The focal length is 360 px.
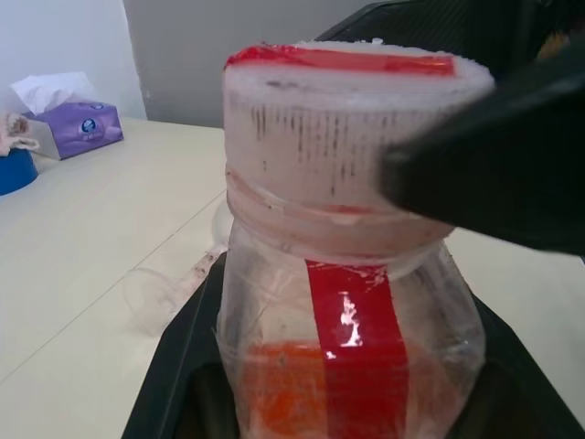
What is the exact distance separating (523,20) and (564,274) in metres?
0.308

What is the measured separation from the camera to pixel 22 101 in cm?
55.2

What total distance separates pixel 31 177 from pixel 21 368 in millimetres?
345

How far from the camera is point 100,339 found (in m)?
0.265

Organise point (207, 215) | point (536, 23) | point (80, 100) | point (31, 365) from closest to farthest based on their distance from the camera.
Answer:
point (536, 23) → point (31, 365) → point (207, 215) → point (80, 100)

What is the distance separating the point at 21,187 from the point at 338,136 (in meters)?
0.562

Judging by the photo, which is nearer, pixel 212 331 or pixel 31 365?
pixel 212 331

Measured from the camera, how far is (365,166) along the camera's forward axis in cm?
6.5

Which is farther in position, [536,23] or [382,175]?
[536,23]

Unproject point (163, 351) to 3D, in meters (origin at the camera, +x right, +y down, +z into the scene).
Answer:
(-0.023, 0.023, 0.063)

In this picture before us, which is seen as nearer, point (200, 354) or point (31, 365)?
point (200, 354)

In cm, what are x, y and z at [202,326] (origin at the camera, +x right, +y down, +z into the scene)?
(-1.6, 1.9, 6.5)

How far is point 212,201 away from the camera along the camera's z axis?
447 mm

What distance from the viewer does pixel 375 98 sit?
61mm

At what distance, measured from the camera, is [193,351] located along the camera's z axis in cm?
6.1

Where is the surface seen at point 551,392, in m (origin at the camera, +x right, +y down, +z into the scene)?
(0.044, 0.029, 0.060)

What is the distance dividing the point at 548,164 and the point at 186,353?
0.219 feet

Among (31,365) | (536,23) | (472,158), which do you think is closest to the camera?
(472,158)

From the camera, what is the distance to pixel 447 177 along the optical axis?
2.47 inches

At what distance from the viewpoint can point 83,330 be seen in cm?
27.2

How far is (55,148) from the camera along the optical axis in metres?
0.548

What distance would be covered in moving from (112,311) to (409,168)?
0.955 feet
